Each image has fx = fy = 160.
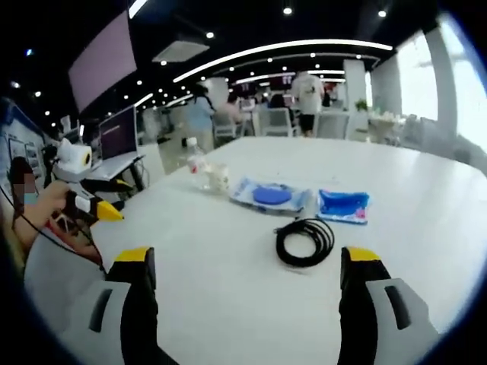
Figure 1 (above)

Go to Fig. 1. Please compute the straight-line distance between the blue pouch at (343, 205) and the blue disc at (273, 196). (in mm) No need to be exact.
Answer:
About 185 millimeters apart.
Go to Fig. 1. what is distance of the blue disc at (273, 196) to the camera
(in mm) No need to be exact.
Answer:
422 millimeters, roughly.
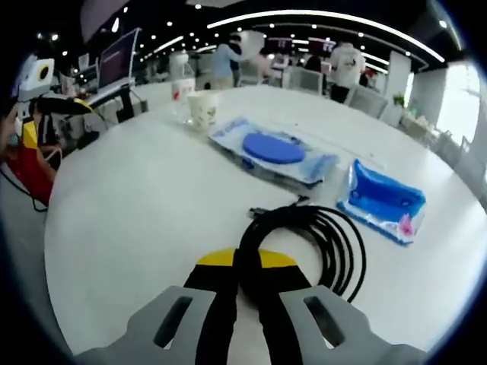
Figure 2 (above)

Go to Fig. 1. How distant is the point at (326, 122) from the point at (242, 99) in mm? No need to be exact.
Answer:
That's roughly 2458 millimeters.
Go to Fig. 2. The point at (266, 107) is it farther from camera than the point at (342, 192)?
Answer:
Yes
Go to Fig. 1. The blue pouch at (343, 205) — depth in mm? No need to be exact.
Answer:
The depth is 326 millimeters.
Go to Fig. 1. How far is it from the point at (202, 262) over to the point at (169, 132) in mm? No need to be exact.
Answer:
They're about 5353 millimeters apart.
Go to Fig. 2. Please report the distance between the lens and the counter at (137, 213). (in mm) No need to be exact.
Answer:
Looks like 156 millimeters.
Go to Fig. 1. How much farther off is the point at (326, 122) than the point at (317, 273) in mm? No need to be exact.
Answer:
Something like 1196 millimeters.
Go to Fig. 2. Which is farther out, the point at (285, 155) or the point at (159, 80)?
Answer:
I think the point at (159, 80).
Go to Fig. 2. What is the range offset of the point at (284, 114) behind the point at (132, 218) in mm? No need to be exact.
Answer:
Something like 277 millimeters.
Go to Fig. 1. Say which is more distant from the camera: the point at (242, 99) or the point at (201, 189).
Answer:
My answer is the point at (242, 99).
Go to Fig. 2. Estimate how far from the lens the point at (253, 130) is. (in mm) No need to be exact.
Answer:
The point at (253, 130) sits about 301 millimeters away.
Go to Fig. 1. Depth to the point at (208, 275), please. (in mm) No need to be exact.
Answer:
About 240 millimeters.
